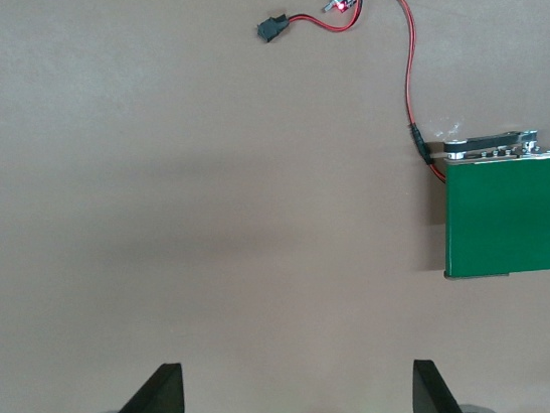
* **the black connector at 271,27 left or right of hand:** left
* **remaining gripper advance to the black connector at 271,27:** 32.5 centimeters
